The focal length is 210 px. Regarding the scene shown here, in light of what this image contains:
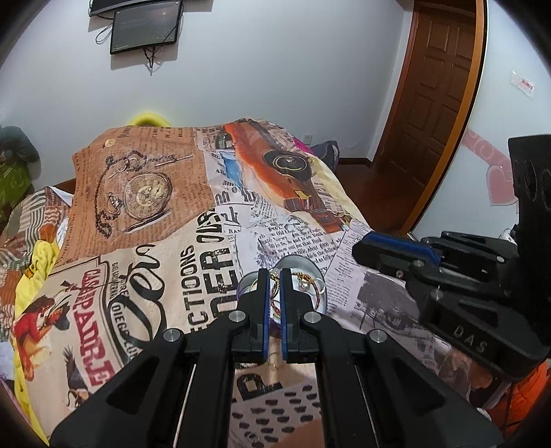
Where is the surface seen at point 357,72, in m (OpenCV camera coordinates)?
(0.678, -1.246, 1.348)

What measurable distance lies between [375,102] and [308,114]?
2.542ft

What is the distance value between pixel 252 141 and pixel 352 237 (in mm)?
492

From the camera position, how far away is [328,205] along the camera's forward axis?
57.3 cm

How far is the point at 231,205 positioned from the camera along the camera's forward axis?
1.319ft

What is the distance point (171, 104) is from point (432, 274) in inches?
55.17

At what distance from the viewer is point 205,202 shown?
42.4cm

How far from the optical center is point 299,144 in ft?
2.382

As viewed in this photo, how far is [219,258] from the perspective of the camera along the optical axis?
0.264 metres

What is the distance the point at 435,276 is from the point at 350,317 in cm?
16.6

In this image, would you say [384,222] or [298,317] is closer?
[298,317]

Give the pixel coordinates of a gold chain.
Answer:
(305, 277)

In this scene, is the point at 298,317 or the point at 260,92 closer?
the point at 298,317

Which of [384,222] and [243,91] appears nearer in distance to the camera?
[243,91]

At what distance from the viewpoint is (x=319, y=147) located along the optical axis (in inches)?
60.87

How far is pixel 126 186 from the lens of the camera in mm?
410

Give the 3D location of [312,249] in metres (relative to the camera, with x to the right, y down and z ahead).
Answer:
(0.054, 0.041, 0.309)

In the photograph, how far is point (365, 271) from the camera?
285 mm
